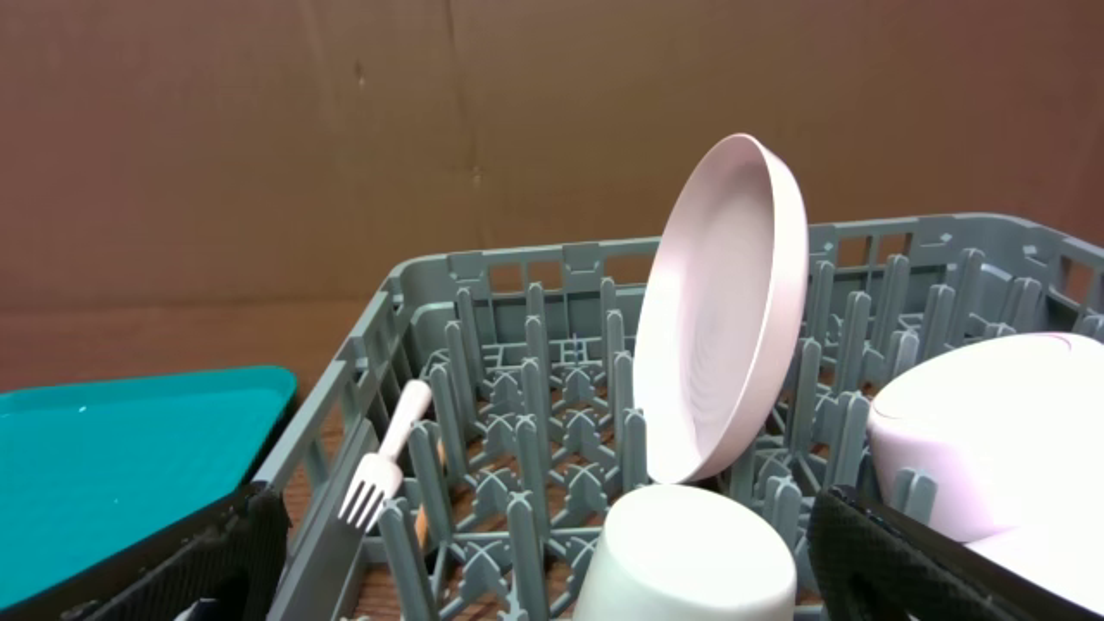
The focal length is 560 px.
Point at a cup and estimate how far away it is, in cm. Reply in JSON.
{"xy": [692, 561], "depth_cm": 15.7}
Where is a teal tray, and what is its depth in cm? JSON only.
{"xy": [128, 449], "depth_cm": 42.5}
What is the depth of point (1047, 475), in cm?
20.6
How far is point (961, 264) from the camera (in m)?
0.43
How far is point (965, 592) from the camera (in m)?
0.06
